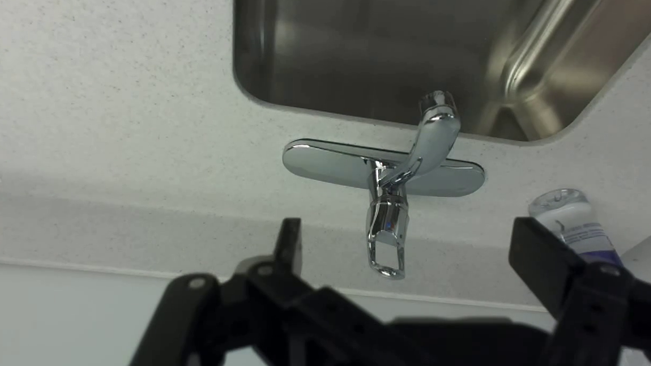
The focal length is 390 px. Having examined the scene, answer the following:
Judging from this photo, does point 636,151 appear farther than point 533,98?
No

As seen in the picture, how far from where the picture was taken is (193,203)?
554mm

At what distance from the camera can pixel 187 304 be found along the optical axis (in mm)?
100

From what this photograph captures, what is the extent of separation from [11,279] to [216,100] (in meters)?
0.336

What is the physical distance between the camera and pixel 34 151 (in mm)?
480

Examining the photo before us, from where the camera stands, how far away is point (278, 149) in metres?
0.472

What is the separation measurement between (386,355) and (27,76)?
1.554 feet

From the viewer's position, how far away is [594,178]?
1.646 ft

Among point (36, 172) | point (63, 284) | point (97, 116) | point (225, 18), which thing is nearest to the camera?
point (225, 18)

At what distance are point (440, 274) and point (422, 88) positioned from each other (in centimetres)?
27.2

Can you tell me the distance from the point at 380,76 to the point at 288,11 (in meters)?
0.152

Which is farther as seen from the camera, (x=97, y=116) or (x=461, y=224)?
(x=461, y=224)

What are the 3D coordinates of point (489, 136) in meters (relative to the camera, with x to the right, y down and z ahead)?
(0.205, -0.059, 0.489)

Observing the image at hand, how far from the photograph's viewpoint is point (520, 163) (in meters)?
0.485

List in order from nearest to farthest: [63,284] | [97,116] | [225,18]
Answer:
[225,18] < [97,116] < [63,284]

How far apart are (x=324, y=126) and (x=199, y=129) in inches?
5.63

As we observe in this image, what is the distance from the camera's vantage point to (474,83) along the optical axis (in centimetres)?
56.2

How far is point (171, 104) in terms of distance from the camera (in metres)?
0.422

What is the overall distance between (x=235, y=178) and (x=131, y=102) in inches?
5.94

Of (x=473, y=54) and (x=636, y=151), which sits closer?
(x=636, y=151)

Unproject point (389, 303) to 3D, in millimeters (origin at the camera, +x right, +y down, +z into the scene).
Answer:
(88, 166, 537)

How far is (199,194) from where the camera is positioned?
1.764ft

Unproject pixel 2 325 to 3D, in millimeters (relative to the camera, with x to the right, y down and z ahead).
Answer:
(-359, 159, 440)
